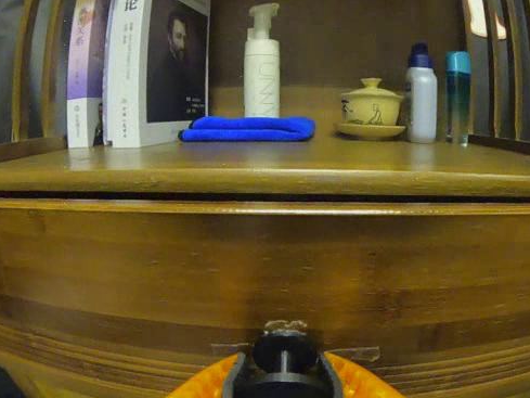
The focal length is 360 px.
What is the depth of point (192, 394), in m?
0.107
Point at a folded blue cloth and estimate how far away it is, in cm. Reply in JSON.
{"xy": [248, 129], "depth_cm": 35.7}
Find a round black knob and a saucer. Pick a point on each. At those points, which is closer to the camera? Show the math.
Round black knob: at (284, 394), depth ≈ 11.1 cm
Saucer: at (371, 133), depth ≈ 38.0 cm
Compare the depths: 11.1 < 38.0
Closer: round black knob
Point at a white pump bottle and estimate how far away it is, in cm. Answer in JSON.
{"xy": [262, 63], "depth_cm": 37.7}
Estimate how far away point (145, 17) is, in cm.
27.7
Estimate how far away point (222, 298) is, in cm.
15.0
